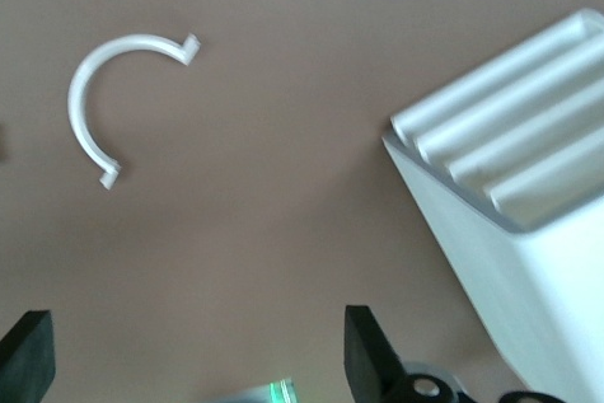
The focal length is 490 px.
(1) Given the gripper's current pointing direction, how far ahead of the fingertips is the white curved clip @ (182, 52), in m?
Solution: 0.388
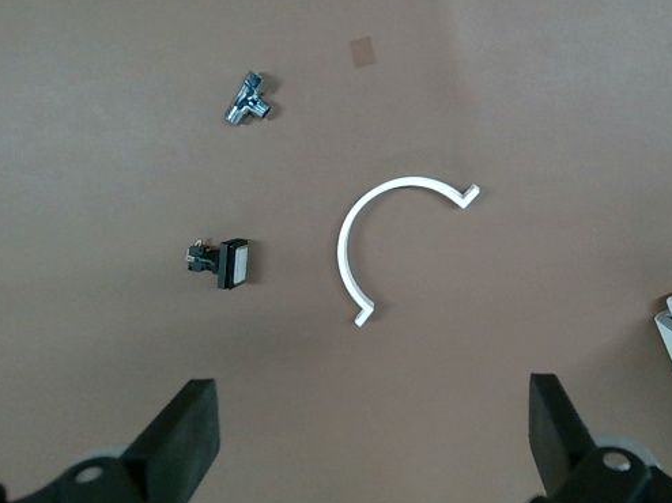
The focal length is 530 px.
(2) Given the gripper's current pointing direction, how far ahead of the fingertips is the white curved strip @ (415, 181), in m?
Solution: 0.415
